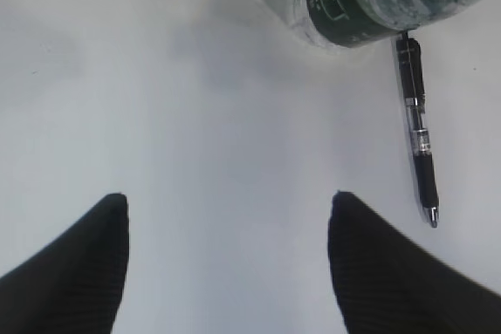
### Estimate the distance between the fingertips and the black pen near (408, 50). Tell me briefly.
About 9.4in straight-line.

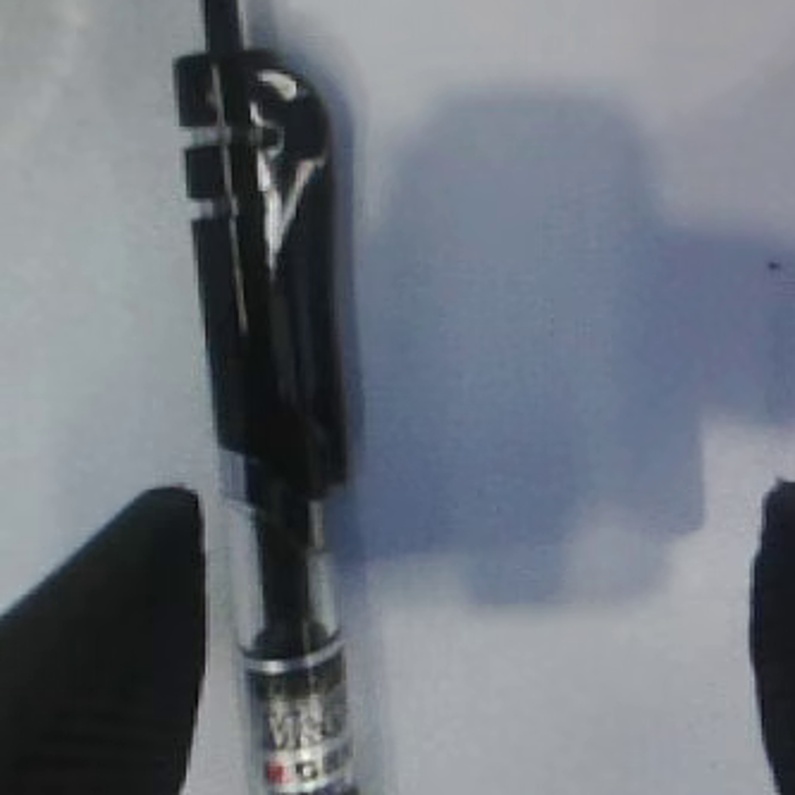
### Estimate the distance between the fingertips and the pen near (259, 153). Tell me briefly.
About 1.9in straight-line.

